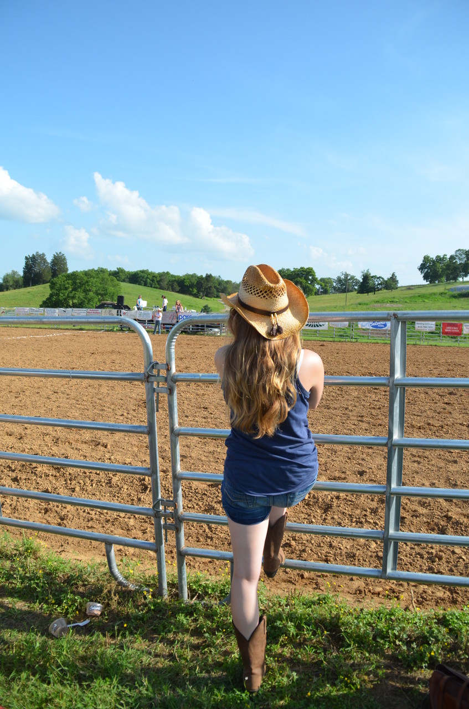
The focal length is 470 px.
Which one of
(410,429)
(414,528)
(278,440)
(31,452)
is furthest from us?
(410,429)

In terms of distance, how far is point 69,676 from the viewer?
2.21 metres

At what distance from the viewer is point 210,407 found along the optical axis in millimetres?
7875

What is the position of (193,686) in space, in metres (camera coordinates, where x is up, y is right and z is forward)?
(-1.52, -0.19, 2.15)

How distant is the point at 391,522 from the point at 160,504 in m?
1.30

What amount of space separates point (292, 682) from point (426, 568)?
1.58m

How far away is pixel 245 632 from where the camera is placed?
200 centimetres

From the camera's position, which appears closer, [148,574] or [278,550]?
[278,550]

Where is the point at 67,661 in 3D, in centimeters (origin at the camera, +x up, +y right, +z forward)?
(-151, -82, 230)

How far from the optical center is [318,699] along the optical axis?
2.07 m

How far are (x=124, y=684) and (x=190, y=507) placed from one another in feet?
6.59

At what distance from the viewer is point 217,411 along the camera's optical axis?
7586 mm

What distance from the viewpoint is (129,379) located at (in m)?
2.66

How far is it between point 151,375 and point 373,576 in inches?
63.6

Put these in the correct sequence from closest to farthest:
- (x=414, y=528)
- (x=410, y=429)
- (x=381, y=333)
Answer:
(x=414, y=528), (x=410, y=429), (x=381, y=333)

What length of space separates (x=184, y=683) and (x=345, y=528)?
3.50 feet

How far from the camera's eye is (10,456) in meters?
3.25

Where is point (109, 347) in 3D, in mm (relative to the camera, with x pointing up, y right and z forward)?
(279, -4653, 17500)

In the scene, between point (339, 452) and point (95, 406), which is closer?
point (339, 452)

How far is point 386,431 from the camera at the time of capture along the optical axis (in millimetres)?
6570

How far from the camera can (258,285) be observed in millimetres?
1863

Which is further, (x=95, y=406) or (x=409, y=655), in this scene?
(x=95, y=406)

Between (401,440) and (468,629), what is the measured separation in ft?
3.36
